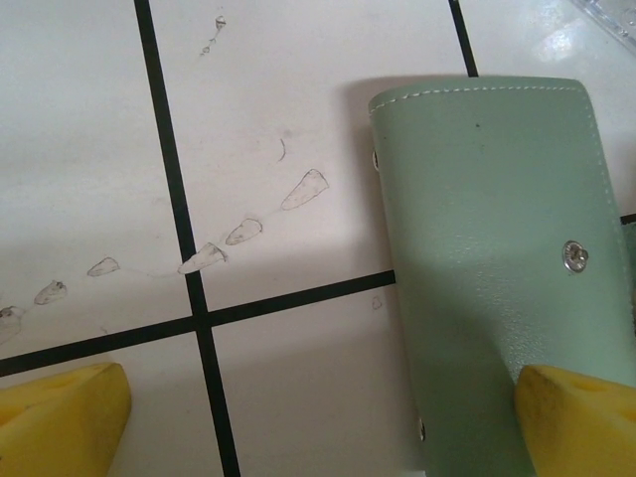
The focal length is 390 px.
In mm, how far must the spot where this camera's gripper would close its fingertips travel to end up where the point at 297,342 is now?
15

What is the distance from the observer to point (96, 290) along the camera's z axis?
9.7cm

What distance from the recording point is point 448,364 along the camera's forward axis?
9.6 cm

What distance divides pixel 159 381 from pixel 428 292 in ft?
0.231

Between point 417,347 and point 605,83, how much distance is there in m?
0.124

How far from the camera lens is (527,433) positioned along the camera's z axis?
9.0cm

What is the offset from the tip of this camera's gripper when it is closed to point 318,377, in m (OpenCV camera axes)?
(-0.001, 0.003, 0.012)

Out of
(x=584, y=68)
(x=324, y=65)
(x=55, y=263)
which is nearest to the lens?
(x=55, y=263)

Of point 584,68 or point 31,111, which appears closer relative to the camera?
point 31,111

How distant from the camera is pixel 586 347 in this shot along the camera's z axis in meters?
0.103

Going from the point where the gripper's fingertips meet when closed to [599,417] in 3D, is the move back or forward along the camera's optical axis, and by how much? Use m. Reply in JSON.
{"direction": "back", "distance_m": 0.027}

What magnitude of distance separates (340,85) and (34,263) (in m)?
0.095

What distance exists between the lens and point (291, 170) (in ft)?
0.367

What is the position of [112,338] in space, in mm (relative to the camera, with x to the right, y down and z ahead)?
(-50, 24, 96)

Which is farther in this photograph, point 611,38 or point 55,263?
point 611,38

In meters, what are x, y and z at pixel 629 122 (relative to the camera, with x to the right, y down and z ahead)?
(0.115, -0.043, 0.143)

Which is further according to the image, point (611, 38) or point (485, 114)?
point (611, 38)

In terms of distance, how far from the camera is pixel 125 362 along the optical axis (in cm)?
9.6

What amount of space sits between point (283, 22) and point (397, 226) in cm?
7.1

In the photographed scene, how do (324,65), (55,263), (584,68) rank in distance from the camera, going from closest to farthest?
1. (55,263)
2. (324,65)
3. (584,68)

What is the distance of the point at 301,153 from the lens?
4.45 inches

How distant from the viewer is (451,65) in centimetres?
12.9

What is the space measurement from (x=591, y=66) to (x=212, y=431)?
0.574 ft

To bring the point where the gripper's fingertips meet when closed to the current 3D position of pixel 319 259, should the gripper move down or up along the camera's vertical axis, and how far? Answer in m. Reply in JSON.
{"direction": "up", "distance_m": 0.029}

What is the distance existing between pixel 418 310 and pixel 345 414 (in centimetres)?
3.5

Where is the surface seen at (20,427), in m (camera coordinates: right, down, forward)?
(-0.048, 0.030, 0.064)

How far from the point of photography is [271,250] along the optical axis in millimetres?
107
